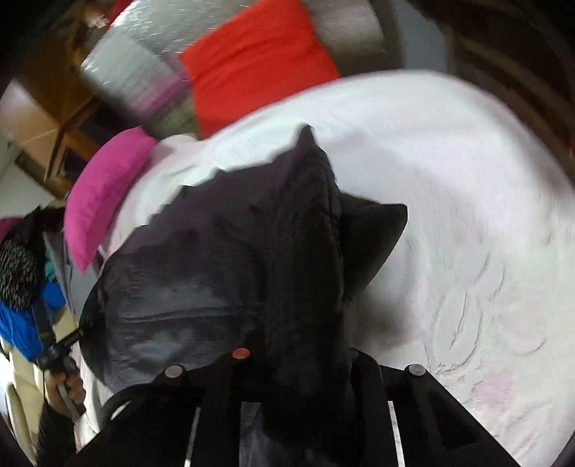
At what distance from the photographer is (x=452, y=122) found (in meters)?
0.18

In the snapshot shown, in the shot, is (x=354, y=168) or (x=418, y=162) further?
(x=354, y=168)

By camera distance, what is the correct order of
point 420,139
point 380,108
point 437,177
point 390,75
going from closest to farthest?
1. point 437,177
2. point 420,139
3. point 380,108
4. point 390,75

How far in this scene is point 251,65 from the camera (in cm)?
37.7

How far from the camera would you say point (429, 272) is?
0.14 meters

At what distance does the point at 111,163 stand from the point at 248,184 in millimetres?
374

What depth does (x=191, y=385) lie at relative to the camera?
64mm

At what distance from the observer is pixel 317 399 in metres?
0.07

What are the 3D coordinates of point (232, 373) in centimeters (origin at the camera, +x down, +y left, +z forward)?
(4.7, 2.3, 7.4)

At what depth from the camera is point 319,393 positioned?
2.63 inches

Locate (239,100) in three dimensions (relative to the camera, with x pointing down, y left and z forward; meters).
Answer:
(-0.357, 0.123, 0.422)

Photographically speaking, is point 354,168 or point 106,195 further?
point 106,195

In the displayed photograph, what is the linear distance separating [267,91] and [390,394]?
540 millimetres

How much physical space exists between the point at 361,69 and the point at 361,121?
0.46 meters

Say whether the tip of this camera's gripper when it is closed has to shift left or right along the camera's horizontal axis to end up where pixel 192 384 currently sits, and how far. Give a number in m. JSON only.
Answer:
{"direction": "left", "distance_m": 0.038}

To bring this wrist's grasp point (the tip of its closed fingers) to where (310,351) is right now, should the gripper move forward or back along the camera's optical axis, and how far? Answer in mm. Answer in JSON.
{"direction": "back", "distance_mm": 49}

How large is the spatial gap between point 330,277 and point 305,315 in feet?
0.07

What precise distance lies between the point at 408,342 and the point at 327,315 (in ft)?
0.28

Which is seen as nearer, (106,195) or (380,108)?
(380,108)

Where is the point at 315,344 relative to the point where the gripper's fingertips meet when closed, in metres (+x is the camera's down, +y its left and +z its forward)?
(0.000, -0.008, -0.048)

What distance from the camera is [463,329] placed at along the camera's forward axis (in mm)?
114

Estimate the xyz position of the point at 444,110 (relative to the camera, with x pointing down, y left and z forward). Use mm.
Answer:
(-192, -207, 198)

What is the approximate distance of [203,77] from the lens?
17.12 inches

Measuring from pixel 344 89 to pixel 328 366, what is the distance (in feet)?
1.39

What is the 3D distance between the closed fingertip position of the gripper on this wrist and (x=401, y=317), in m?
0.08

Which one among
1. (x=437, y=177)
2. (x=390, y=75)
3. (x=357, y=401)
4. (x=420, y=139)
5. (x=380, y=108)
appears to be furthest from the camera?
(x=390, y=75)

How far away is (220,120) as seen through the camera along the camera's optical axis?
455 millimetres
